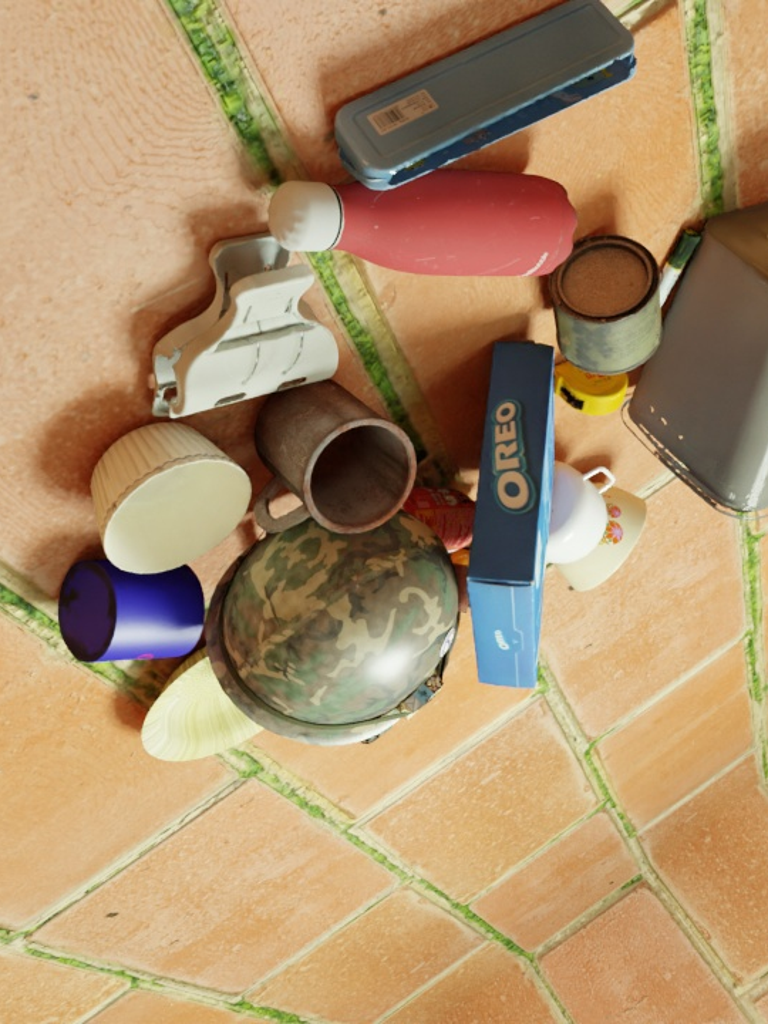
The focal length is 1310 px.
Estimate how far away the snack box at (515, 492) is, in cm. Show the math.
Opposite edges: (524, 341), (496, 685)
Real size across the line of sight ≈ 29.8 cm
Size in pixels = √((524 − 496)² + (685 − 341)²) = 345 px
Distance = focal length × real size / size in pixels = 1310 × 29.8 / 345 = 113.2 cm
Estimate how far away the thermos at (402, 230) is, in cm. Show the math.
Opposite edges: (266, 222), (577, 222)
Real size across the line of sight ≈ 21.2 cm
Size in pixels = 577 − 266 = 311 px
Distance = focal length × real size / size in pixels = 1310 × 21.2 / 311 = 89.3 cm
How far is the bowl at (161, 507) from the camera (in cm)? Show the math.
Opposite edges: (90, 491), (252, 491)
Real size across the line of sight ≈ 11.8 cm
Size in pixels = 252 − 90 = 162 px
Distance = focal length × real size / size in pixels = 1310 × 11.8 / 162 = 95.4 cm
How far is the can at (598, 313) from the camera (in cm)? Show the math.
Opposite edges: (605, 235), (605, 375)
Real size across the line of sight ≈ 11.5 cm
Size in pixels = 375 − 235 = 140 px
Distance = focal length × real size / size in pixels = 1310 × 11.5 / 140 = 107.6 cm
